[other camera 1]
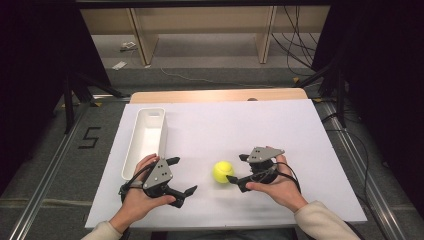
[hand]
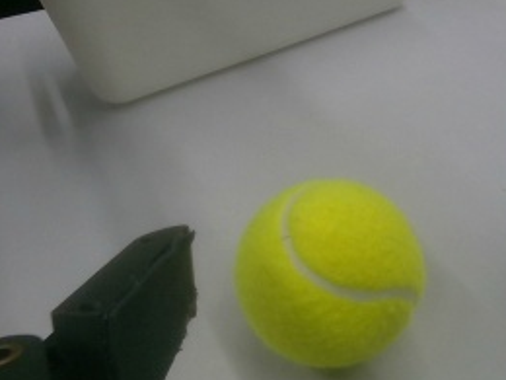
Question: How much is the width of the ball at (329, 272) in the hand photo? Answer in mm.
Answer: Maybe 61 millimeters.

